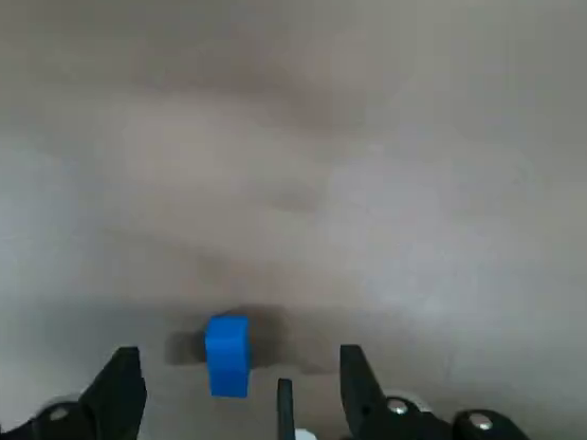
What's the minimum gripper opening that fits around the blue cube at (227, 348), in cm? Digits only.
2.1
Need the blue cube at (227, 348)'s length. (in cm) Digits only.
3.9
